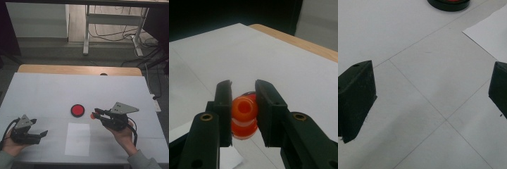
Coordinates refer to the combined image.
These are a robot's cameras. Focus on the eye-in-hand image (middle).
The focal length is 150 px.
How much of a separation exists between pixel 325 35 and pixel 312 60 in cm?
134.6

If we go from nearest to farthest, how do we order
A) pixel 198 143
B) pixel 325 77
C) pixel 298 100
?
pixel 198 143
pixel 298 100
pixel 325 77

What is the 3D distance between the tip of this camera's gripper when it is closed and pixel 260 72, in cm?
25.2

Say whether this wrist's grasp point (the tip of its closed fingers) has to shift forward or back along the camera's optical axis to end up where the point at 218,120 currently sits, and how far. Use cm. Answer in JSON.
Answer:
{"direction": "back", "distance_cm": 4.6}

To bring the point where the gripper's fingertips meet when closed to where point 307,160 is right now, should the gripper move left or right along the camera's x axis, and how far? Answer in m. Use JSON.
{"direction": "right", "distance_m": 0.026}

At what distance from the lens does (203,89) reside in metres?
0.31

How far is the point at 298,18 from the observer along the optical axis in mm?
1663

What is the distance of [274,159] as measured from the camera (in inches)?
8.18

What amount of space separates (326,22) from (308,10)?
207 mm

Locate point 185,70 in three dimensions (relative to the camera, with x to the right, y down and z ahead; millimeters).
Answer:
(-167, -36, 357)

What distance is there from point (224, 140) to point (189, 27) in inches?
26.27

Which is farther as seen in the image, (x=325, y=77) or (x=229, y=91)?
(x=325, y=77)

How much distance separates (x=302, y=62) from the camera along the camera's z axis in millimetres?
404

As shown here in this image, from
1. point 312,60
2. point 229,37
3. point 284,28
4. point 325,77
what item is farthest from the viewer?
point 284,28

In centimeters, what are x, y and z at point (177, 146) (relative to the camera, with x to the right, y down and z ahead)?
(-3.2, 2.6, 6.0)

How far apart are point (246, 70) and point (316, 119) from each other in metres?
0.18

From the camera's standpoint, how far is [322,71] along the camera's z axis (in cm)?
37.5

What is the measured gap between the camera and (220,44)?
1.533ft

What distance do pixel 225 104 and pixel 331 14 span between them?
65.87 inches

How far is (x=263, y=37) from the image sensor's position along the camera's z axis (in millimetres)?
518

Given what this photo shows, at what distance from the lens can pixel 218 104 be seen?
0.07m

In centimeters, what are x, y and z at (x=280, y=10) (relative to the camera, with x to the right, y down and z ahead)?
(19.9, -56.1, 119.4)

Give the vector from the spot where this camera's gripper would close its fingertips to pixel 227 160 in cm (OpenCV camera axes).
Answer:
(-2.7, 9.5, 8.8)

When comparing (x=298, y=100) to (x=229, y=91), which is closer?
(x=229, y=91)

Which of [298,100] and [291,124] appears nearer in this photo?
[291,124]

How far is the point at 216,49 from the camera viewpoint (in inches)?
17.52

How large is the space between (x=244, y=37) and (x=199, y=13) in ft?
0.95
